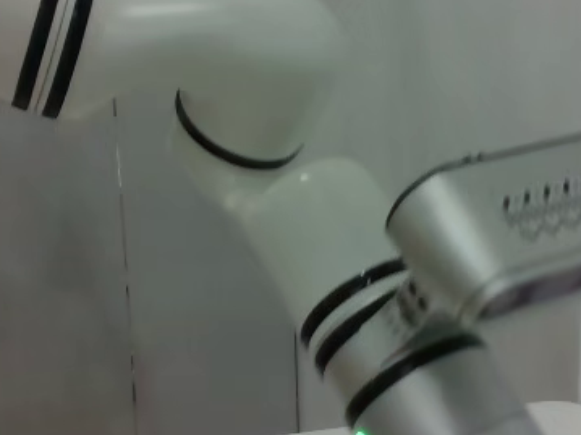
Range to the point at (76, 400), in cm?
185.1 centimeters

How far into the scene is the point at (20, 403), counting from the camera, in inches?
71.8 inches

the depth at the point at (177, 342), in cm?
189.4 centimeters

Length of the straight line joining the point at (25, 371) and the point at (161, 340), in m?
0.250 meters

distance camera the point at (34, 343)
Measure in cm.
181.2 centimeters

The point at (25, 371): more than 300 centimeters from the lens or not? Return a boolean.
False

